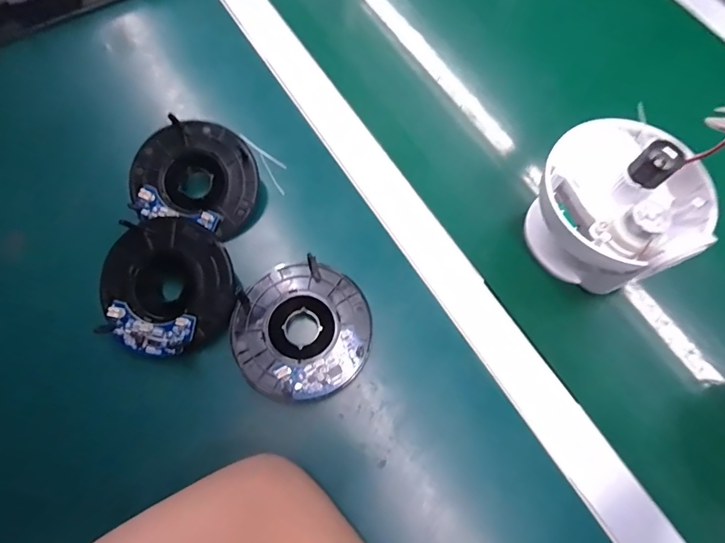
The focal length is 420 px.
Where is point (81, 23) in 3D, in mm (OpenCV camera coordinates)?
(-285, -251, 428)

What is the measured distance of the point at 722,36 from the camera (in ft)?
1.59

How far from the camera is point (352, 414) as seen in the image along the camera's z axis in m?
0.32

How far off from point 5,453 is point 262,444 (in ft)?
0.61

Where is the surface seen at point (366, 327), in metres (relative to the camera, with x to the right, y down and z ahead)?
(0.003, 0.043, 0.323)

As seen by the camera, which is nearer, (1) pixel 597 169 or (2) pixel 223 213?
(1) pixel 597 169

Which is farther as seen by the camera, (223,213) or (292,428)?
(223,213)

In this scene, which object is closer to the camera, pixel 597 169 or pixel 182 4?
pixel 597 169

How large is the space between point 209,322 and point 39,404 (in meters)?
0.15

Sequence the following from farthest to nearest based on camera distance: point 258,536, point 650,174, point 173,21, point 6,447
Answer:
point 173,21 > point 6,447 > point 650,174 > point 258,536

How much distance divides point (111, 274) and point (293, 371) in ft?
0.52

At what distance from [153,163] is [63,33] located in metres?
0.21

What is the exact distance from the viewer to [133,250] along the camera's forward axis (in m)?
0.32

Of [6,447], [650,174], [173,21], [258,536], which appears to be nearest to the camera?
[258,536]

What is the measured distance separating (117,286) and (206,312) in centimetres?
7.2

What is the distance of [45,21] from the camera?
41.8 cm

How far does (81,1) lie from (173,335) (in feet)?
1.22

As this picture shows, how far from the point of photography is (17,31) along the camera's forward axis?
0.41m

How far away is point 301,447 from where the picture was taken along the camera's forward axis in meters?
0.30

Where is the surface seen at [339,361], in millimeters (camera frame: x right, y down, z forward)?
(-17, 64, 300)

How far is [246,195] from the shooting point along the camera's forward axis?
355 millimetres

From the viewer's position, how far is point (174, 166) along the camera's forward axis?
0.35 metres

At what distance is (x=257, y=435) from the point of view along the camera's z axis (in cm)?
30.0
